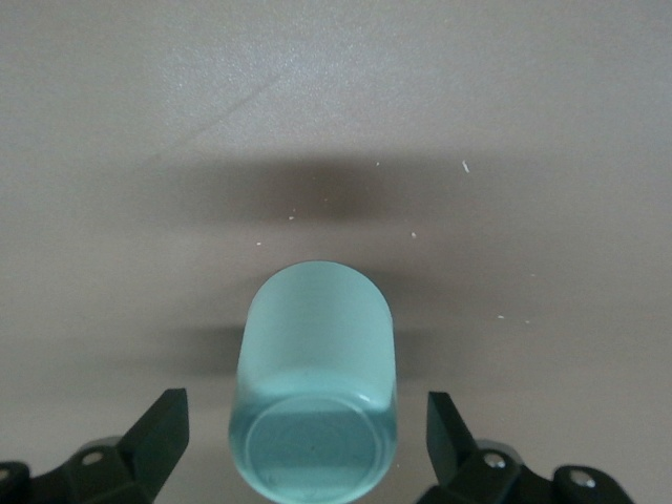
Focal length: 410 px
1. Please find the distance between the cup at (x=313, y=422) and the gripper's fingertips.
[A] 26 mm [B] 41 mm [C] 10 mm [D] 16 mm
[B] 41 mm
